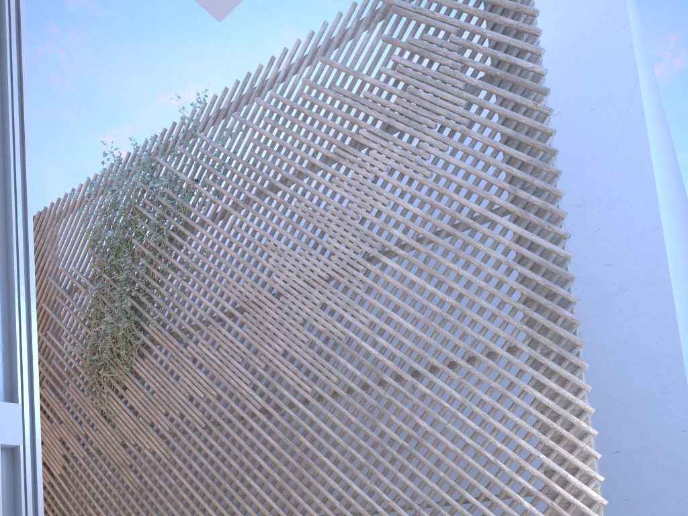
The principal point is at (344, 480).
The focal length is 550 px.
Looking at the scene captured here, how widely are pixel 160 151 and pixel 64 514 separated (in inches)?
128

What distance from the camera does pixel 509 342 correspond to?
2910 millimetres

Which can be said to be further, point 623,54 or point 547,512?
point 623,54

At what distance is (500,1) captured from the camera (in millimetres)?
2983

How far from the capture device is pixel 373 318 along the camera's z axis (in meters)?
3.31

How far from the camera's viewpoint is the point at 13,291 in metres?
2.21

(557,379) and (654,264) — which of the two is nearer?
(557,379)

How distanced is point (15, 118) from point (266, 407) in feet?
6.35

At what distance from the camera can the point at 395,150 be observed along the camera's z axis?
3285 millimetres

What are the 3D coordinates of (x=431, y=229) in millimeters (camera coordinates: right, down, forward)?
(505, -1456, 3208)

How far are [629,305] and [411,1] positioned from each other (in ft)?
7.50

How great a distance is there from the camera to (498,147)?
296cm

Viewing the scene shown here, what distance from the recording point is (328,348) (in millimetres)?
3477

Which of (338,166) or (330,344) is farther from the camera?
(330,344)

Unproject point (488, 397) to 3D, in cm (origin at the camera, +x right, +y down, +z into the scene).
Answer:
(77, -44, 294)

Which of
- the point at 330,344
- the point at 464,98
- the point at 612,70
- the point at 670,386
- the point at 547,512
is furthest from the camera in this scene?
the point at 330,344

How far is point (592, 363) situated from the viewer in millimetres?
3627

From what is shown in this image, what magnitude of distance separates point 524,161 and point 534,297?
0.74 m

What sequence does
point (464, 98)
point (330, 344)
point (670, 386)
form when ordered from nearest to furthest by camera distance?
point (464, 98), point (670, 386), point (330, 344)

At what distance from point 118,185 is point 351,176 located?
7.77 ft

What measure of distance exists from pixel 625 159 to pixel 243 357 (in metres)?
2.79

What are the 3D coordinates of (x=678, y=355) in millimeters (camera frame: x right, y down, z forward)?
(2019, -755, 3333)

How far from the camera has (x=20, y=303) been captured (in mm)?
2213
